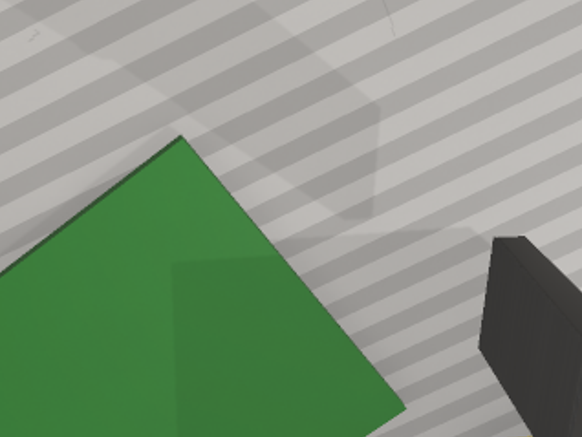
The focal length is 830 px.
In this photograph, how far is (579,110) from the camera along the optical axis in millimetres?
169

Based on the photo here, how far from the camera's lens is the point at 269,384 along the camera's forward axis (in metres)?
0.176

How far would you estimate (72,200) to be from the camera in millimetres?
154

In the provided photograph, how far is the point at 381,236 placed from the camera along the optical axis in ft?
0.561

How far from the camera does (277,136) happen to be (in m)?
0.157

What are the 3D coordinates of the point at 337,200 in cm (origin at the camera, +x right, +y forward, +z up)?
(0.9, 16.5, 0.4)

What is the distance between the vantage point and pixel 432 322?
0.182m

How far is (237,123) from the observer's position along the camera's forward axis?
0.507ft

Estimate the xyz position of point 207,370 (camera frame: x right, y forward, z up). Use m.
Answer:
(-0.017, 0.172, -0.031)

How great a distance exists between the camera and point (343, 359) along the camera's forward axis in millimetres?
177

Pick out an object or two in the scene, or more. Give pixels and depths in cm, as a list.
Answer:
- tile (141, 375): 16.9 cm
